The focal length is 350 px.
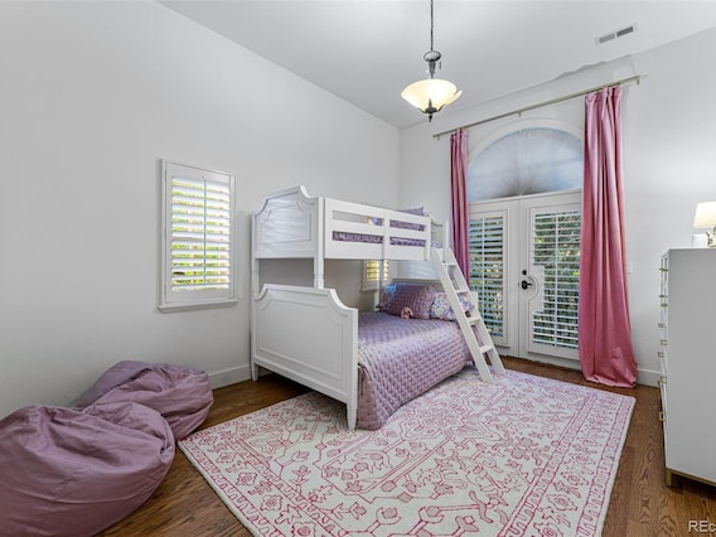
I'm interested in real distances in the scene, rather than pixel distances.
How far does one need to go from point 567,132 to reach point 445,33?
5.73ft

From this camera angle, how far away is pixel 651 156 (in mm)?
3094

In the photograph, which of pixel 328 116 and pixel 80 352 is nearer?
pixel 80 352

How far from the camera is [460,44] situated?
122 inches

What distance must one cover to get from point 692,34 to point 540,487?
3832mm

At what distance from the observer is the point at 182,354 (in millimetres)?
2883

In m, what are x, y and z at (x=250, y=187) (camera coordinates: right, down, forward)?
(-1.02, -0.77, 3.31)

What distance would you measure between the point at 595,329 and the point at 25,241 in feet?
15.0

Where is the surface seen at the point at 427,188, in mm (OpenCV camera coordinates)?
(976, -1115, 4792)

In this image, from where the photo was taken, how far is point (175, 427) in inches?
85.7

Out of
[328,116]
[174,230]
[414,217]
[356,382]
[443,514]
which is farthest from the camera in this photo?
[328,116]

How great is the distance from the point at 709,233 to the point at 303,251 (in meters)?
3.15

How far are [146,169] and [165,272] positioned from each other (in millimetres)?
799

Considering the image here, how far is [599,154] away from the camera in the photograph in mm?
3269

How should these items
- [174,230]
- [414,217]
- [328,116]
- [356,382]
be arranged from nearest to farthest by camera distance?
[356,382], [174,230], [414,217], [328,116]

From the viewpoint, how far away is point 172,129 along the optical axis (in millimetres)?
2811

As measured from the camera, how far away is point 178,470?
189 centimetres

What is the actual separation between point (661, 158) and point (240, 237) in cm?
389

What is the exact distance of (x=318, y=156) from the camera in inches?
156

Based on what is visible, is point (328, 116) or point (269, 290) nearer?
point (269, 290)

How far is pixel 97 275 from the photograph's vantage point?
2.47 metres

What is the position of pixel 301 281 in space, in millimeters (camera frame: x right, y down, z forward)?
(-585, 136, 3657)
